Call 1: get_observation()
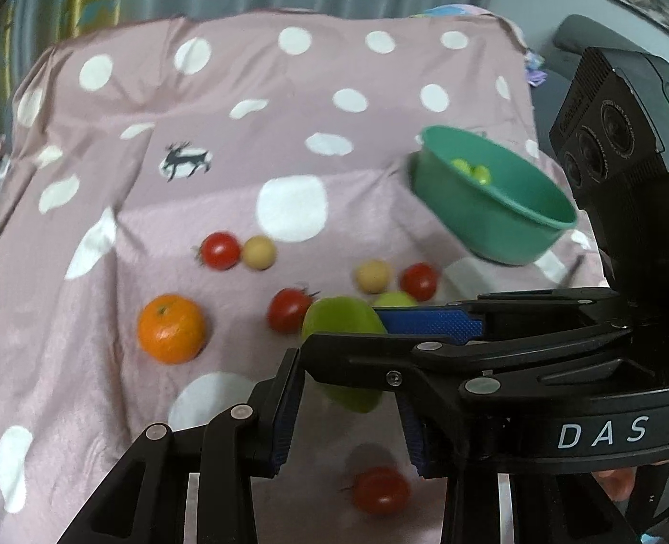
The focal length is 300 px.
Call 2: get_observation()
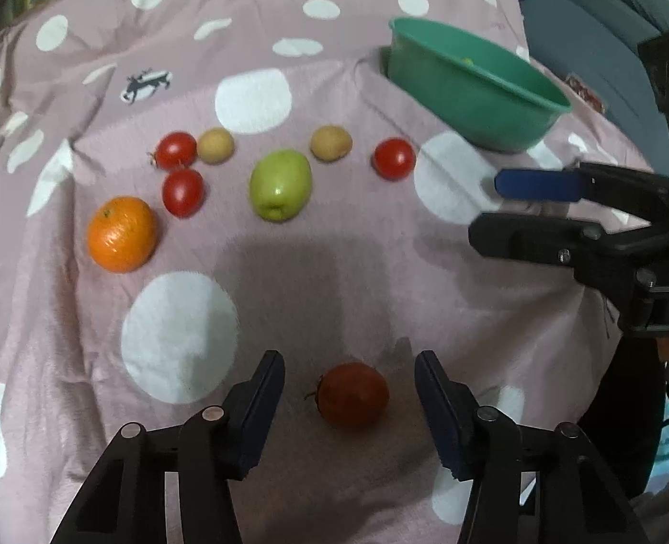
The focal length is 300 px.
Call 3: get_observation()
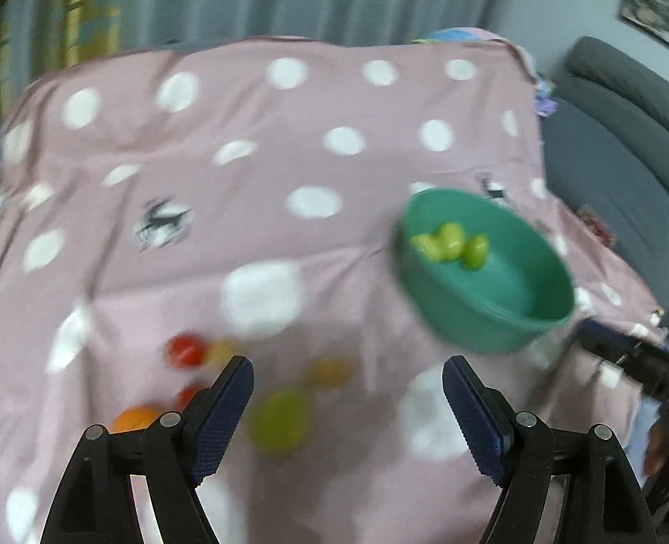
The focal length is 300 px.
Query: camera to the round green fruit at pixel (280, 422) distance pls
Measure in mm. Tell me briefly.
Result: 167mm, roughly.
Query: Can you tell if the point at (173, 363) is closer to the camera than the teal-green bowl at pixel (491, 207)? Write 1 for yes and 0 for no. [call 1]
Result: 1
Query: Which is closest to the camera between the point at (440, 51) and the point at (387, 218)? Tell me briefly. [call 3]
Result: The point at (387, 218) is nearer.
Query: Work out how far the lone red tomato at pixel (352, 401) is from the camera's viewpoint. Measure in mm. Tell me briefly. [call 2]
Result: Somewhere near 105mm.
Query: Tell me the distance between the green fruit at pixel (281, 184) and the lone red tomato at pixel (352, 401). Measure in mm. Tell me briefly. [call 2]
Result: About 111mm.
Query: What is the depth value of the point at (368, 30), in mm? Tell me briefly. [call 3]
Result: 789mm.
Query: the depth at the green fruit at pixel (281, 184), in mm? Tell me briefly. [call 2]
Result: It's about 150mm away.
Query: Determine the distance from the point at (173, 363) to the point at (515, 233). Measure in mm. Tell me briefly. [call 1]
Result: Roughly 280mm.
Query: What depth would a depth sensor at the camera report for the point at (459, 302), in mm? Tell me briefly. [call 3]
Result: Roughly 209mm from the viewpoint.
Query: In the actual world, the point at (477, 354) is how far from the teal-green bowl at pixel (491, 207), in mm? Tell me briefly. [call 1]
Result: roughly 202mm
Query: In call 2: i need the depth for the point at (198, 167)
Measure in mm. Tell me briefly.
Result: Somewhere near 186mm.
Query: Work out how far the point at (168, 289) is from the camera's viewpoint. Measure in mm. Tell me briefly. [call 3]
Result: Somewhere near 220mm.
